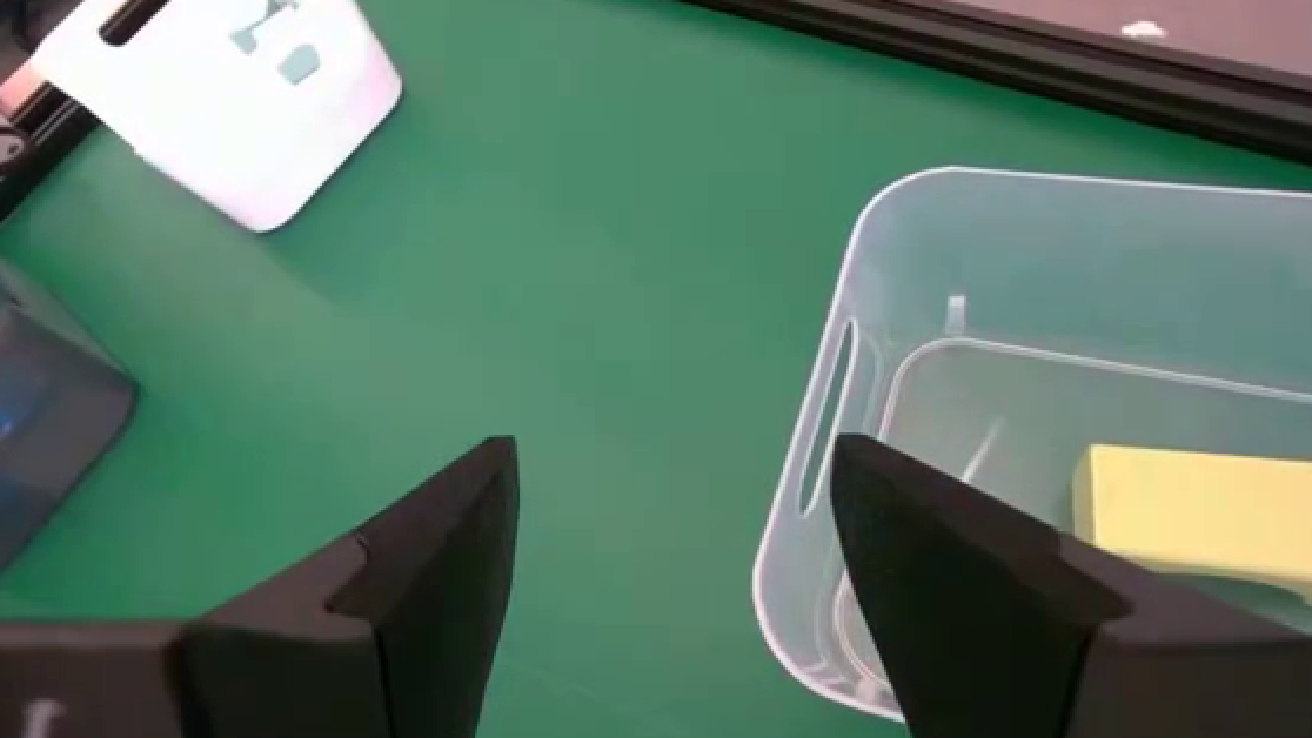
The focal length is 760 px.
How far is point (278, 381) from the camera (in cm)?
36.2
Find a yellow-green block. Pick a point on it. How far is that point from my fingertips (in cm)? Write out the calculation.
Where the fingertips would meet: at (670, 466), depth ≈ 10.9 cm
Yellow-green block: at (1221, 522), depth ≈ 18.4 cm
Ahead = object depth - fingertip depth = 18.4 - 10.9 = 7.5 cm
Right of the fingertips ≈ 14.2 cm
Down from the fingertips ≈ 2.7 cm
Distance = √(ahead² + right² + down²) = √(7.5² + 14.2² + 2.7²) = 16.3 cm
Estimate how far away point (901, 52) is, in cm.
31.8
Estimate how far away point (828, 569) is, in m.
0.227
